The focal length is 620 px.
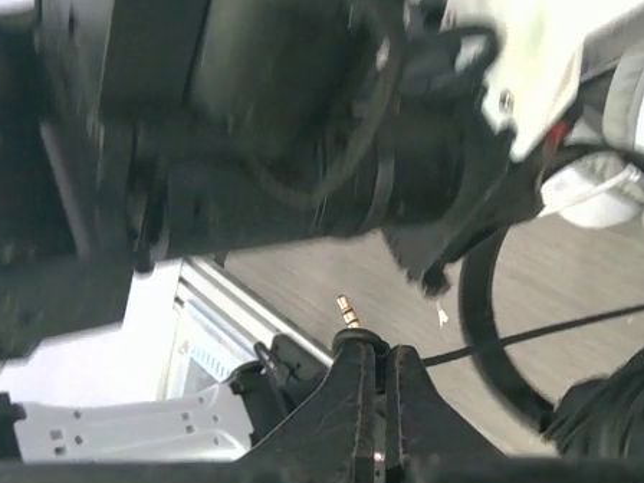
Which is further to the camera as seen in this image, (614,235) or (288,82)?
(614,235)

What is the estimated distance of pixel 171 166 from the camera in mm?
162

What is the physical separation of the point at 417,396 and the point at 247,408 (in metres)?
0.45

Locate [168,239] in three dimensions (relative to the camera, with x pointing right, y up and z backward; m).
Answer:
(-0.040, 0.000, -0.172)

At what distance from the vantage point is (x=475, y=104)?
0.683ft

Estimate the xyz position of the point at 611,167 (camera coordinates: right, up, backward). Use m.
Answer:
(0.167, 0.043, -0.343)

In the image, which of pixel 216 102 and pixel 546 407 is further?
pixel 546 407

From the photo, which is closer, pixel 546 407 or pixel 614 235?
pixel 546 407

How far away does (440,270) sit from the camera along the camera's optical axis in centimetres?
24.6

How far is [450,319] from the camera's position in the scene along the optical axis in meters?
0.54

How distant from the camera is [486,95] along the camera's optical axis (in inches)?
7.98

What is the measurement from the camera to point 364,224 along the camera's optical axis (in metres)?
0.21

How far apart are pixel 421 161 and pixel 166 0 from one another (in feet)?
0.35

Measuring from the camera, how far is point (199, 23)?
5.08 inches

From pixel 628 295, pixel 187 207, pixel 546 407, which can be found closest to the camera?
pixel 187 207

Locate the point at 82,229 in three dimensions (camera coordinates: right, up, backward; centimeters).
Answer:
(-5.6, 0.3, -15.4)

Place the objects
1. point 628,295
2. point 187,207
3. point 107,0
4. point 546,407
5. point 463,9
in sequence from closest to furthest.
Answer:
1. point 107,0
2. point 187,207
3. point 463,9
4. point 546,407
5. point 628,295

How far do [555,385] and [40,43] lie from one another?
16.44 inches

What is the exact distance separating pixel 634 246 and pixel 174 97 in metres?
0.37

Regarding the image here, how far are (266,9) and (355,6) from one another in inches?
0.69

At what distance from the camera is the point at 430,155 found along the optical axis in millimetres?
209

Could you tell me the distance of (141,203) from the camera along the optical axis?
6.43 inches

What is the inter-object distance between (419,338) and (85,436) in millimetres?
286
